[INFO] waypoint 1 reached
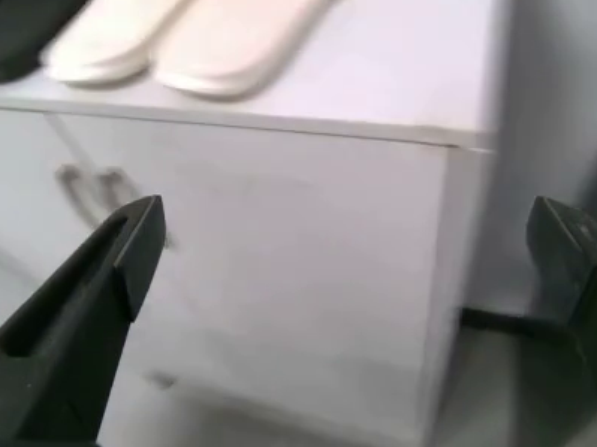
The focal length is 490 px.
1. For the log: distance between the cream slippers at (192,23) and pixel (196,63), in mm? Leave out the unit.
45
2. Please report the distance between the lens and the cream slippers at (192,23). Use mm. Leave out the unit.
317
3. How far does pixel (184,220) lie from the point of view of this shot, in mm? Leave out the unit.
384
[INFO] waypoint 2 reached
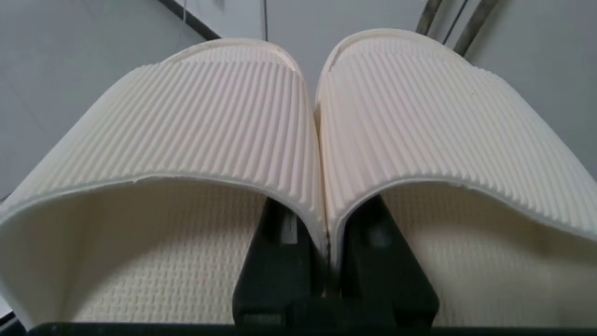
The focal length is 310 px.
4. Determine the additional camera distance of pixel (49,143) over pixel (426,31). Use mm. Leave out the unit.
519
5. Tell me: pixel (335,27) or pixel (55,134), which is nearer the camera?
pixel (335,27)
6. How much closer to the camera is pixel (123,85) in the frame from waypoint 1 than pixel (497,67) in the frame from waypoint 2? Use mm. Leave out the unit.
183
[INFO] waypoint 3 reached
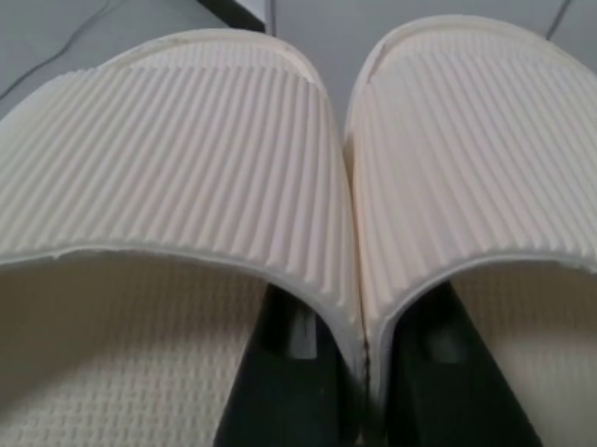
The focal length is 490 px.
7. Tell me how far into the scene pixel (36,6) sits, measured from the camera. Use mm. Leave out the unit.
1209
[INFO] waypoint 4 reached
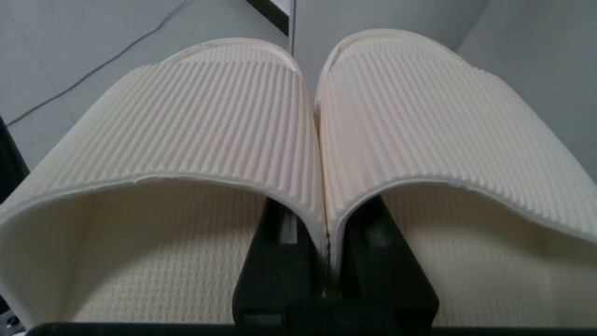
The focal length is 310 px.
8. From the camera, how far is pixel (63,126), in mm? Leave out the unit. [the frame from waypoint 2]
1074
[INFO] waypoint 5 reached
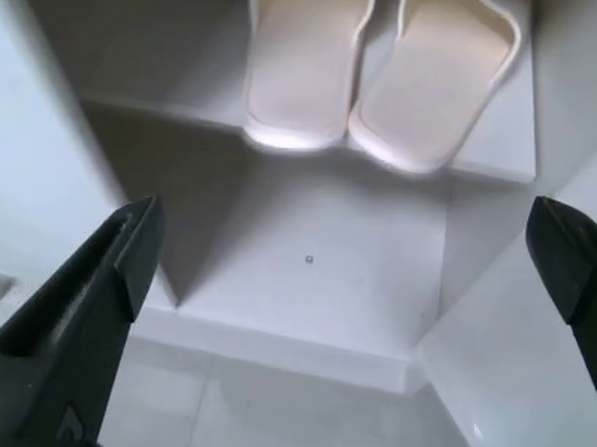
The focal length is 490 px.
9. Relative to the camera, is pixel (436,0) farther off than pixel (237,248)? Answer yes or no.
no
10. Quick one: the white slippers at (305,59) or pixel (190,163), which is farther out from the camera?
pixel (190,163)
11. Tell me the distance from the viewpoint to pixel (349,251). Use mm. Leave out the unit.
516
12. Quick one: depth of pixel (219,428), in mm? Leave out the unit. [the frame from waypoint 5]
565
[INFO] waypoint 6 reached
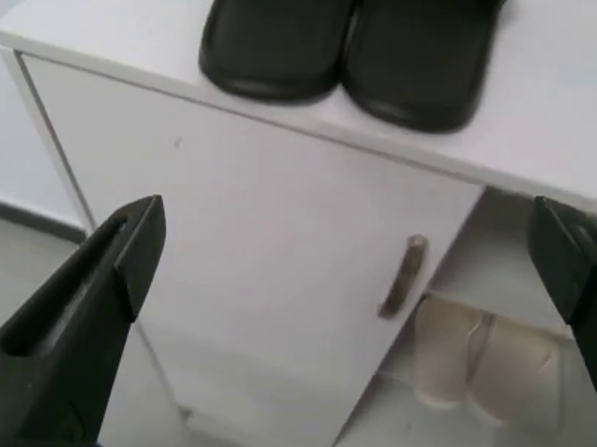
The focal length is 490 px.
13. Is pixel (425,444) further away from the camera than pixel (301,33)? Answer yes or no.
yes
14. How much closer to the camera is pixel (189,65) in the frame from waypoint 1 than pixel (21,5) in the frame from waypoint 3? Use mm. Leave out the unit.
924
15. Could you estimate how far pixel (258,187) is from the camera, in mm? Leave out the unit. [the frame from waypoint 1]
329
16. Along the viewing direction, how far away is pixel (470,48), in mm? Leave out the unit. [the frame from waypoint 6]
302
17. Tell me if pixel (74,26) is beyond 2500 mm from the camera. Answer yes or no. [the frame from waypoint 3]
no
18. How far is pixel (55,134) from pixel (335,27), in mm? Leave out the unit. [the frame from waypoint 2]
1025
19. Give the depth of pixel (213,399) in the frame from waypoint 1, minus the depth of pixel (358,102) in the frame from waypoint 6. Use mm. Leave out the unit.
648
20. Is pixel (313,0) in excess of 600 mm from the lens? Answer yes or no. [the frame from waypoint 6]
no
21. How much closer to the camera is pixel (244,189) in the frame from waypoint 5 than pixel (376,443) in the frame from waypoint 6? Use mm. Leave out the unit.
191
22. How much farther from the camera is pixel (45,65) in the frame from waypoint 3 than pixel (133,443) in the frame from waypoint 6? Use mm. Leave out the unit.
241
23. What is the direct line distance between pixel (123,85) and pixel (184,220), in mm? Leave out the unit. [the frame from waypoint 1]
119
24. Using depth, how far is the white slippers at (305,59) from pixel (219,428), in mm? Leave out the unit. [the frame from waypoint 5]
429
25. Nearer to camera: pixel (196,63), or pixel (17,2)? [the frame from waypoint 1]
pixel (196,63)
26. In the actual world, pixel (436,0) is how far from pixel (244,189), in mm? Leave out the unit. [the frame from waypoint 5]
289
